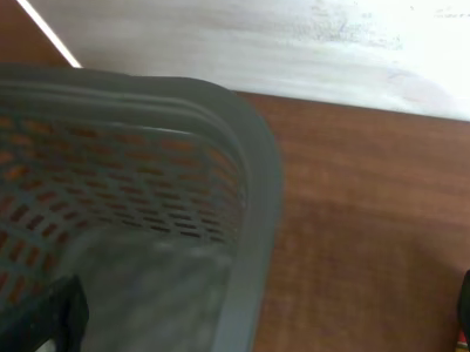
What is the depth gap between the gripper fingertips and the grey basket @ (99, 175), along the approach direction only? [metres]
0.218 metres
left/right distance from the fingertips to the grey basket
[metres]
0.153 metres to the left
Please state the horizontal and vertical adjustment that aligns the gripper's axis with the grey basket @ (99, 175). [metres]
0.153 metres to the left, 0.085 metres down
